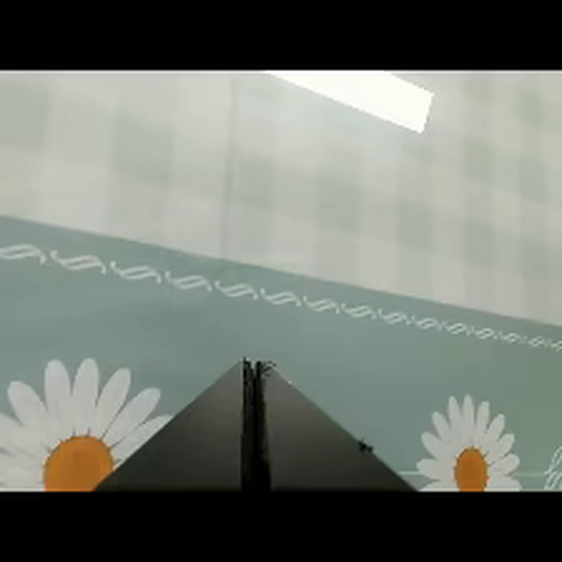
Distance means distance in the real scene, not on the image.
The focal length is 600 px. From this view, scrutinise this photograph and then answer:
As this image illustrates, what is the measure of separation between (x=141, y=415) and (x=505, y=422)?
0.327 metres

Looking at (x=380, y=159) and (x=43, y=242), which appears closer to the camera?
(x=43, y=242)

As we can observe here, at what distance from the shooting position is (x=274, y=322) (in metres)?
0.413

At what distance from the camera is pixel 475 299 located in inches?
20.66

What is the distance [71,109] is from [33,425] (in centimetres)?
18.5

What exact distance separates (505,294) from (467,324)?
6.2cm

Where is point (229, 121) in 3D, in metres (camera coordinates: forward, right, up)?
(0.417, -0.022, 0.117)

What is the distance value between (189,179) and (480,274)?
28.4 cm

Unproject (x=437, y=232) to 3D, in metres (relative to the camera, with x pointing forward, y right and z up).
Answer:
(0.512, 0.149, 0.050)

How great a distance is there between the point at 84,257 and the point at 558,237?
47.6cm

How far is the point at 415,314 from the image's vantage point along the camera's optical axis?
0.483m

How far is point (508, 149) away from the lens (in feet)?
1.913

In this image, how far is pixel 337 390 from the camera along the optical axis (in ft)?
1.414

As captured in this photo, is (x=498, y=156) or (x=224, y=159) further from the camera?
(x=498, y=156)

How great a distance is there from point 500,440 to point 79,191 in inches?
15.47

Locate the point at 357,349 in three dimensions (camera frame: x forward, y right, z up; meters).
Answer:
(0.447, 0.071, -0.044)

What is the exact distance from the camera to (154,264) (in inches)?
14.68

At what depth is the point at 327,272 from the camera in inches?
17.46

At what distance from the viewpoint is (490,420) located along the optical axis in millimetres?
509

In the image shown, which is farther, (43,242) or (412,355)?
(412,355)

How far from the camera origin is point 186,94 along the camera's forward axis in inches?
15.86
